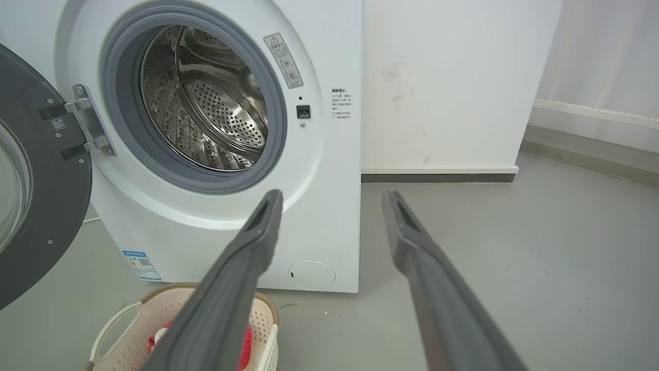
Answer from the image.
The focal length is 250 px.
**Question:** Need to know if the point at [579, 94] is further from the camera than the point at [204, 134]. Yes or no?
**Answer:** Yes

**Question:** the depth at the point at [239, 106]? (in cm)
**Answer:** Approximately 82.8 centimetres

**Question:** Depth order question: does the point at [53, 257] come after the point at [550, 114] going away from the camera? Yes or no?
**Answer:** No

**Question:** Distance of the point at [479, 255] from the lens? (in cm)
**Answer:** Approximately 75.7 centimetres

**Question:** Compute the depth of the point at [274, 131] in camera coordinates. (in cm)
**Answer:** Approximately 45.4 centimetres

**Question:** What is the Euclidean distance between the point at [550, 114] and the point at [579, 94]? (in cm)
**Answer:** Approximately 15.5 centimetres

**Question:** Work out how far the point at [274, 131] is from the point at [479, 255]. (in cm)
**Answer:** Approximately 70.3 centimetres

